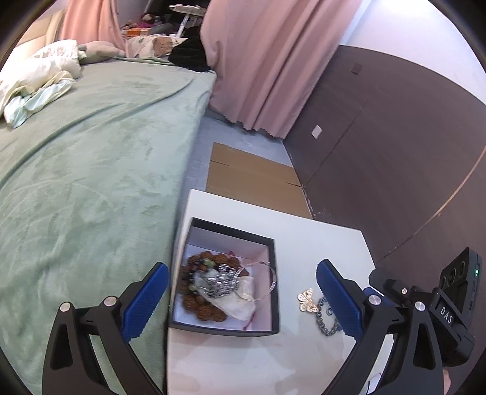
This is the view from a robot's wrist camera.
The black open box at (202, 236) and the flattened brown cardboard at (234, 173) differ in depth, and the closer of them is the black open box.
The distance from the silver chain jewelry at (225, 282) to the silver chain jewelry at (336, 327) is 21 cm.
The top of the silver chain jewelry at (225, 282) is 3 cm above the work surface.
